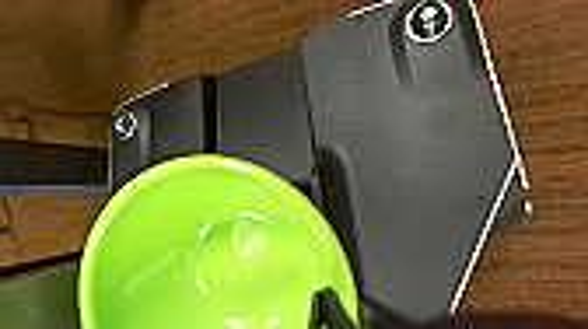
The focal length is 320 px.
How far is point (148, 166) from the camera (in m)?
0.565
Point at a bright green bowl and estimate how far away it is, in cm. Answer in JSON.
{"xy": [215, 250], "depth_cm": 16.8}
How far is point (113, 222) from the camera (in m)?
0.146
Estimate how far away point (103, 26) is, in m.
0.996
